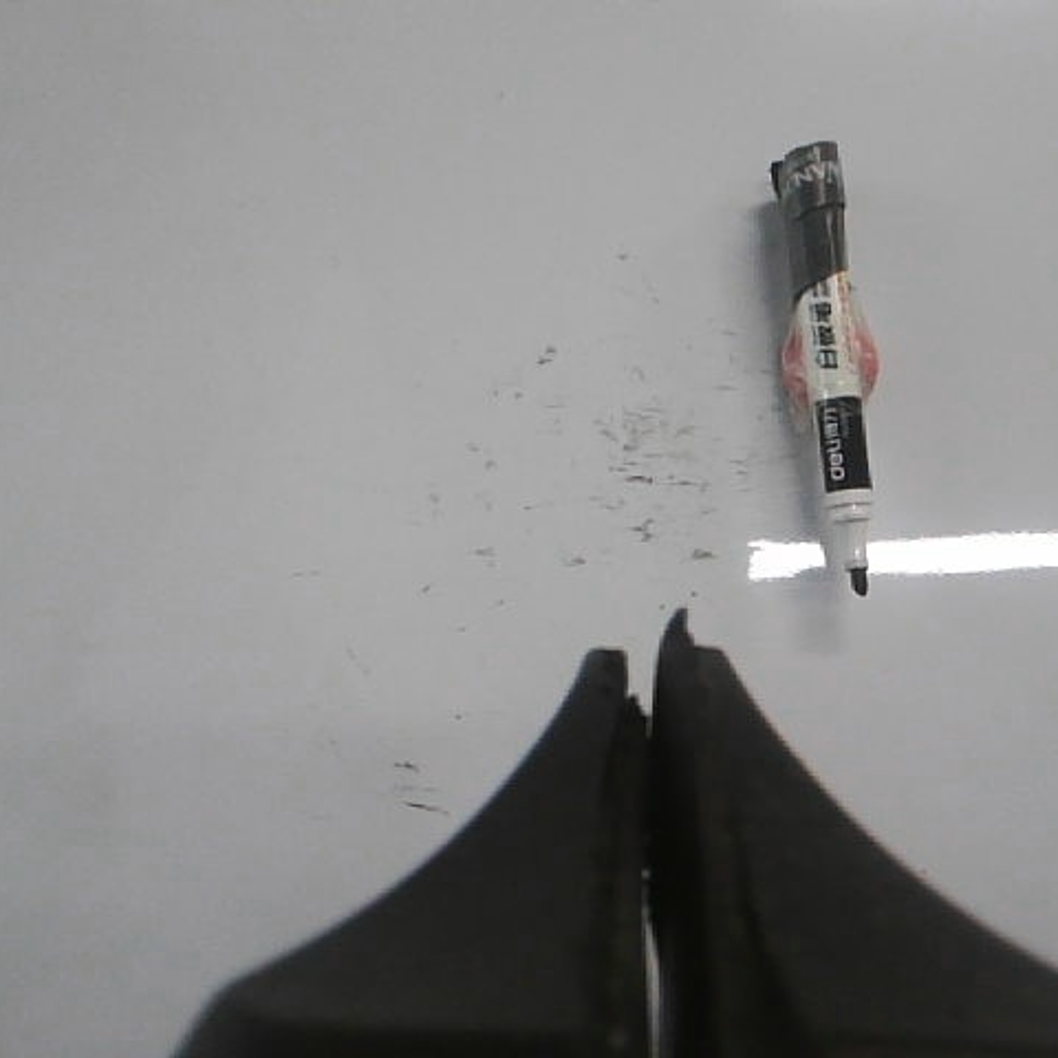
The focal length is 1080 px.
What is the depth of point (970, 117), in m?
0.360
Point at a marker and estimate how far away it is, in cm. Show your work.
Position in the image: (827, 353)
Opposite edges: (817, 144), (840, 564)
Size in pixels = √((840 - 817)² + (564 - 144)²) = 421 px
Real size ≈ 12.9 cm
Depth = focal length × real size / size in pixels = 1080 × 12.9 / 421 = 33.1 cm
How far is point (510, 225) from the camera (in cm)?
36.0
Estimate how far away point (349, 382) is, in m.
0.353
